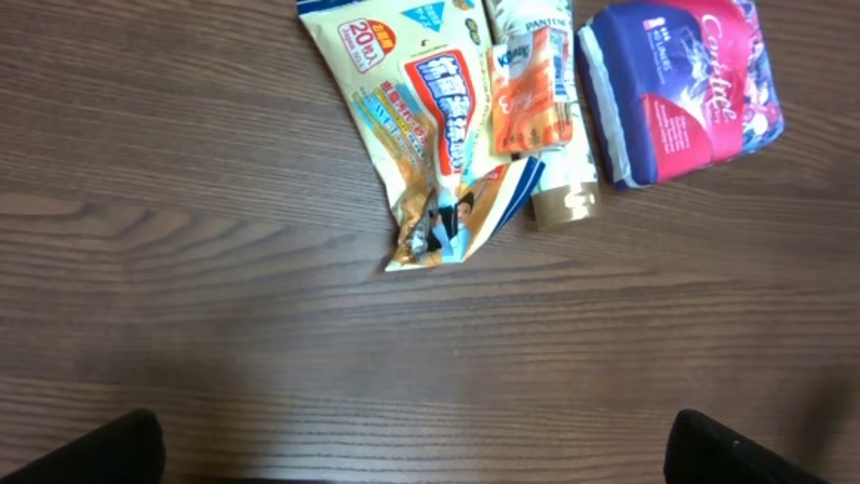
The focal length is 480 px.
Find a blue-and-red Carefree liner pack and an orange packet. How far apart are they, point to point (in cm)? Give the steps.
Blue-and-red Carefree liner pack: at (675, 67), depth ~ 33.7 cm
Orange packet: at (533, 126), depth ~ 31.9 cm
Gap in the image plane ~ 11.7 cm
Depth gap = 33.7 - 31.9 = 1.8 cm
Distance = sqrt(gap in the image plane**2 + depth gap**2) = sqrt(11.7**2 + 1.8**2) = 11.8 cm
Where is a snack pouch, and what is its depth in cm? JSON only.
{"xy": [401, 46], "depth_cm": 31.7}
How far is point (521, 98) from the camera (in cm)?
32.2
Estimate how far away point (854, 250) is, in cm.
44.2
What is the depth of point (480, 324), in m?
0.375
